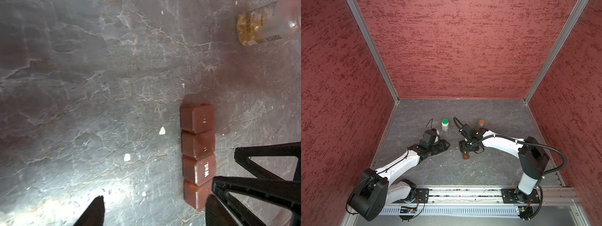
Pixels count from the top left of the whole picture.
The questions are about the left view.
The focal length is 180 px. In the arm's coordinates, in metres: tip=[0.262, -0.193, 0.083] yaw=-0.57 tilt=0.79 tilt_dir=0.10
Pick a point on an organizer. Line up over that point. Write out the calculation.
Organizer: at (198, 139)
Going straight down, the gripper lands at: (98, 167)
Error right in the picture ≈ 0.106 m
Error up in the picture ≈ 0.013 m
Picture right, in the arm's axes = (cos(yaw), sin(yaw)) = (cos(-0.57), sin(-0.57)) = (0.842, -0.540)
Picture up, in the arm's axes = (-sin(yaw), cos(yaw)) = (0.540, 0.842)
Move = error right · picture right + error up · picture up = 0.106 · (0.842, -0.540) + 0.013 · (0.540, 0.842) = (0.096, -0.046) m
Goal = tip + move = (0.262, -0.193) + (0.096, -0.046) = (0.358, -0.239) m
Distance to move = √(0.096² + (-0.046)²) = 0.106 m
Lined up before moving (within 0.02 m)? 0.106 ≥ 0.02, so no
